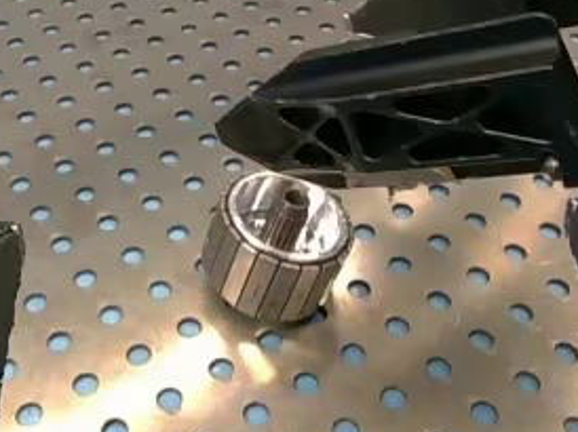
| depth of the point at column 551, row 43 (cm) | 14 |
| estimated depth of the point at column 22, row 91 (cm) | 28 |
| the point at column 146, row 378 depth (cm) | 20 |
| closest between the point at column 467, row 251 and the point at column 76, row 43 | point at column 467, row 251 |
| the point at column 207, row 20 depth estimate (cm) | 31 |
| distance from camera to the point at column 133, row 148 (cm) | 26 |
| the point at column 76, row 43 to the point at column 22, row 91 dist (cm) | 3 |
